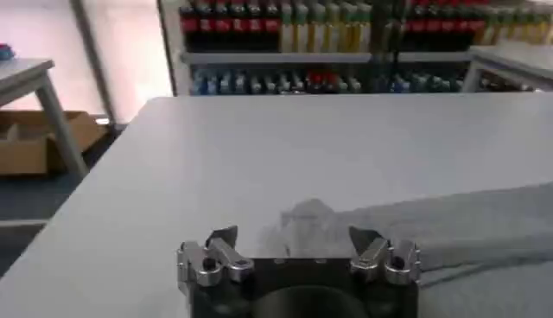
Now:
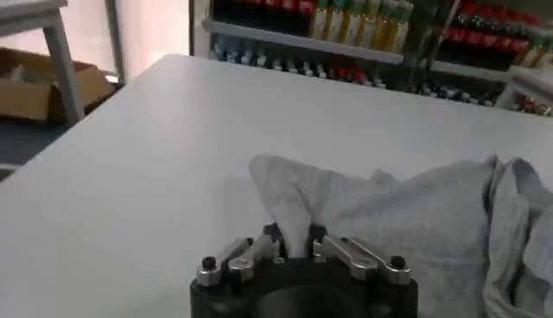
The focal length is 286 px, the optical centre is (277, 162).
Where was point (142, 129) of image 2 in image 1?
[142, 172]
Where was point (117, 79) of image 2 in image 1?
[108, 120]
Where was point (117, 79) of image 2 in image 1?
[107, 121]
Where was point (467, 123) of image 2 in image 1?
[419, 114]
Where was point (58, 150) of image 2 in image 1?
[79, 202]
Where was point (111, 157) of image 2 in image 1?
[122, 200]
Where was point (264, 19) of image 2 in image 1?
[236, 43]
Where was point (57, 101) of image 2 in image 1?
[53, 151]
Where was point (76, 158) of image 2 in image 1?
[94, 206]
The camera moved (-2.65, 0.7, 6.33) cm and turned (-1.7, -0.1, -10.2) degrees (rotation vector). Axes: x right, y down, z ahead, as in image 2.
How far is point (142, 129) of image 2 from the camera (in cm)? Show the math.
Match in image 1: (142, 172)
Lens distortion: small
Corrected for the turn = (142, 172) rotated by (1.7, 0.1, 10.2) degrees = (144, 140)
Shift in y = 140 - 129 = 11 px
Pixels from centre = 140 - 162 = -22 px
Depth = (focal length * move down - pixels from centre * move ahead) / shift = (286 * 0.7 - (-22) * 6.33) / 11 = (200.2 - (-139.26)) / 11 = 339.46 / 11 = 30.9 cm
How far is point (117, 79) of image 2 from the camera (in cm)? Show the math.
Match in image 1: (108, 120)
Lens distortion: small
Corrected for the turn = (108, 120) rotated by (1.7, 0.1, 10.2) degrees = (119, 82)
Shift in y = 82 - 79 = 3 px, too small to triangulate
Depth by eye: about 192.2 cm
